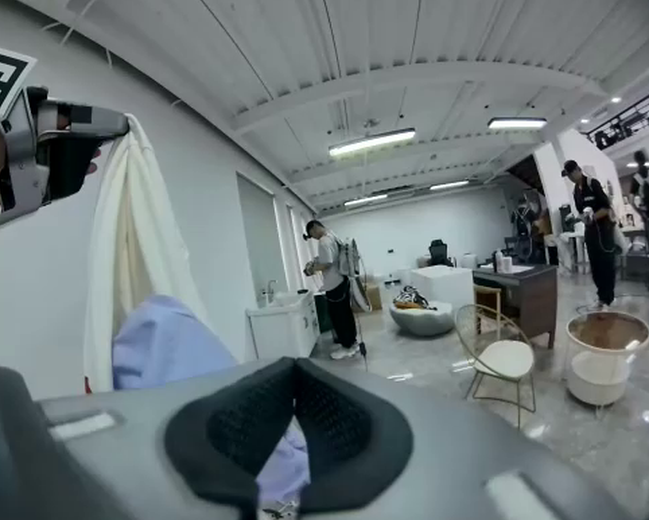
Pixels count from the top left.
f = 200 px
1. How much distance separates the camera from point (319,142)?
2.67 metres
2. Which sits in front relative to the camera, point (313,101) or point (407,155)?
point (313,101)
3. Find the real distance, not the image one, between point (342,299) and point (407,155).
2.78 metres
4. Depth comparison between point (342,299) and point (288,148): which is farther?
point (288,148)
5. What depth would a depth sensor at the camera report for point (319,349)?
2.42 metres
